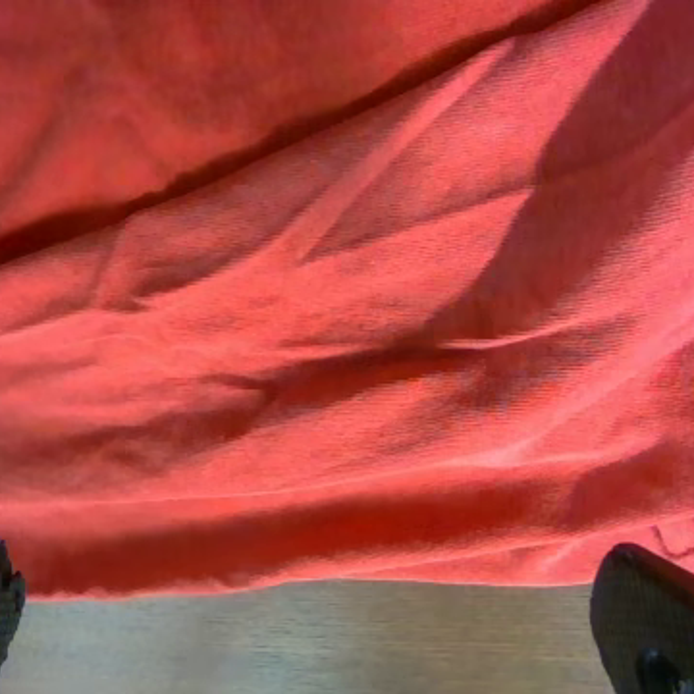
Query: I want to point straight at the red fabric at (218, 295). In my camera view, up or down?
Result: up
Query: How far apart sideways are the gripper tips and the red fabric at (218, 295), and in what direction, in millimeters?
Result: 24 left
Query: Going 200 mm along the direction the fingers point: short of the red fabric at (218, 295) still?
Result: no
